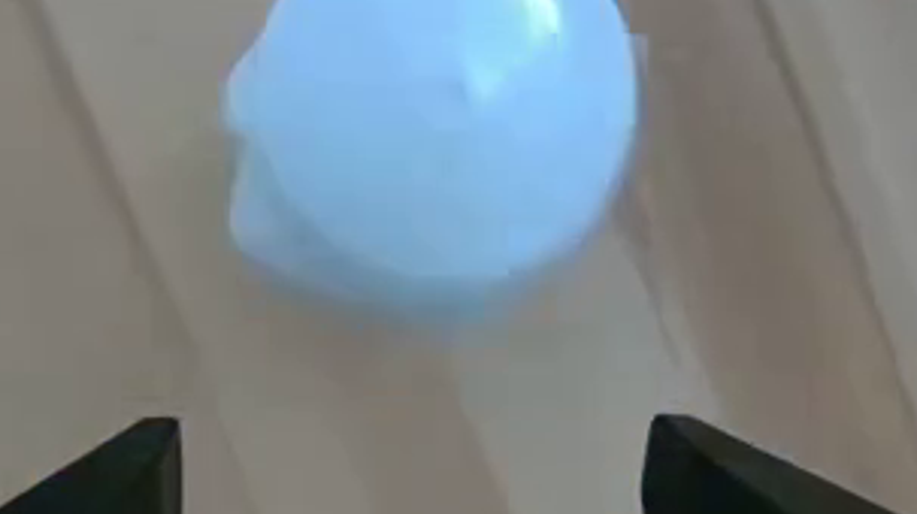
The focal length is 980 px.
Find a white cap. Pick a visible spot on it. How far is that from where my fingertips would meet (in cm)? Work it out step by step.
Where the fingertips would meet: at (422, 462), depth ≈ 10.9 cm
White cap: at (431, 89), depth ≈ 9.6 cm
Forward = object depth − fingertip depth = 9.6 − 10.9 = -1.3 cm
Right of the fingertips ≈ 0.0 cm
Down from the fingertips ≈ -3.9 cm
Straight-line distance = √(forward² + right² + down²) = √((-1.3)² + 0.0² + (-3.9)²) = 4.1 cm
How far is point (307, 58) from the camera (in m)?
0.098
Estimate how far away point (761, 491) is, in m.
0.084
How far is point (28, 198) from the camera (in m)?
0.180
